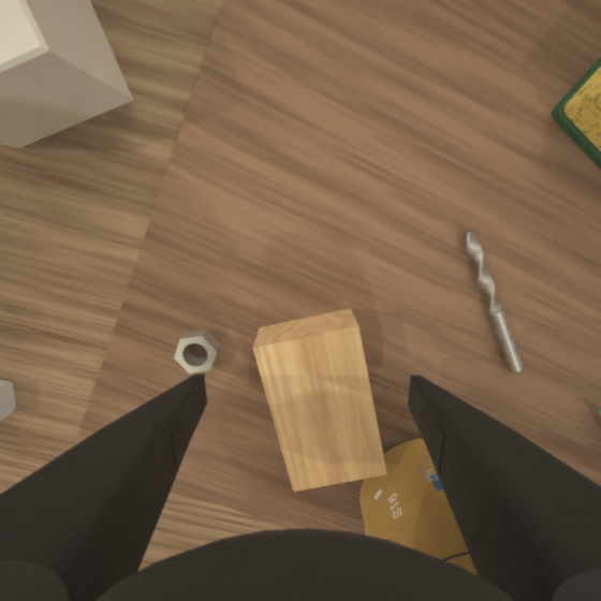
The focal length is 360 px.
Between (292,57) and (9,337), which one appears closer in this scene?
(292,57)

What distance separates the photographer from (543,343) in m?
0.160

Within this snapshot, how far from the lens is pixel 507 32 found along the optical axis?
128 mm

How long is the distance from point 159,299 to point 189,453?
7.8 cm

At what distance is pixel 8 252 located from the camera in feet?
0.496

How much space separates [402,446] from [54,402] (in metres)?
0.166

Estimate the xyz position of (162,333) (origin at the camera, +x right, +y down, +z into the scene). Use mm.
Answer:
(-61, 14, 159)

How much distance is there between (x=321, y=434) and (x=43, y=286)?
13.4cm

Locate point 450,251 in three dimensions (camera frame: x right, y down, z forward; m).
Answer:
(0.062, -0.020, 0.149)

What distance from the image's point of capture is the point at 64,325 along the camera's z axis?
160mm

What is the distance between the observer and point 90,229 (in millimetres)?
149

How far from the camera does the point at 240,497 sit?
0.183 meters

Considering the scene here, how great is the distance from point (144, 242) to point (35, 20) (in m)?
0.075

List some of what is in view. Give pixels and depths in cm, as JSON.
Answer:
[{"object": "block", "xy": [320, 399], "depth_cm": 14.3}, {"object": "nut", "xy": [194, 361], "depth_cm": 15.8}]

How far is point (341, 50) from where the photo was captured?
12.9 cm

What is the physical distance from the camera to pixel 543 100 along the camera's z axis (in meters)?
0.134

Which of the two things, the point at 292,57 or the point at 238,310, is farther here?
the point at 238,310
